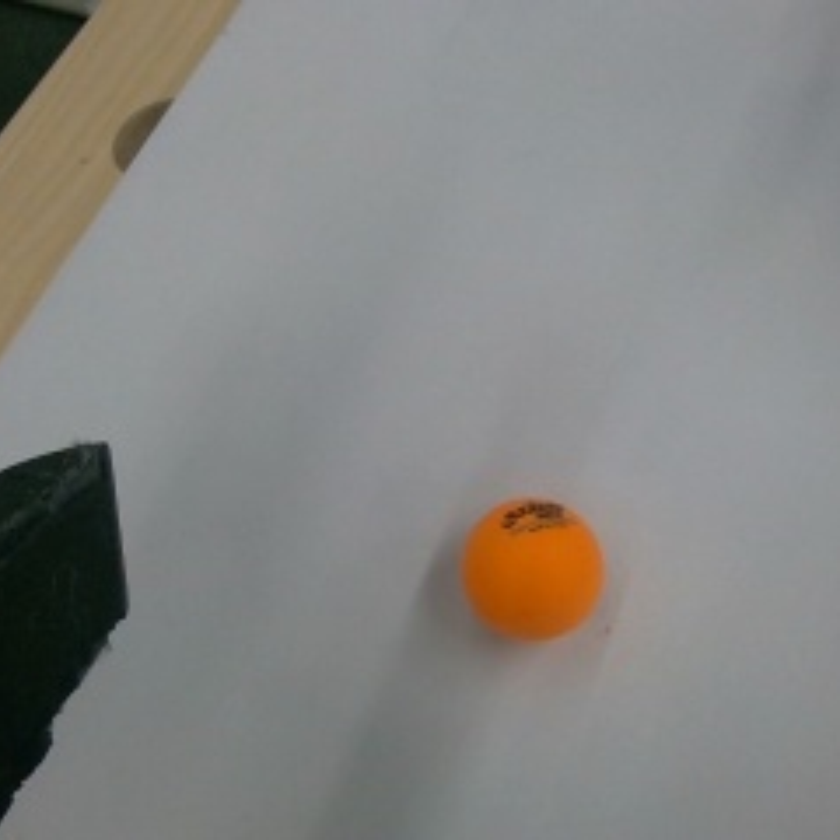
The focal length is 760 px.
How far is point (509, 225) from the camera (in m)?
0.298
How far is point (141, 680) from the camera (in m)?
0.248
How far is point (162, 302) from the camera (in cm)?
30.5
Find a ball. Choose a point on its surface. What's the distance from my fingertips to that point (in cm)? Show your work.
Where the fingertips would meet: at (488, 470), depth ≈ 11.4 cm
Ball: at (533, 568), depth ≈ 20.7 cm
Ahead = object depth - fingertip depth = 20.7 - 11.4 = 9.3 cm
Right of the fingertips ≈ 2.0 cm
Down from the fingertips ≈ 3.3 cm
Straight-line distance = sqrt(ahead^2 + right^2 + down^2) = sqrt(9.3^2 + 2.0^2 + 3.3^2) = 10.1 cm
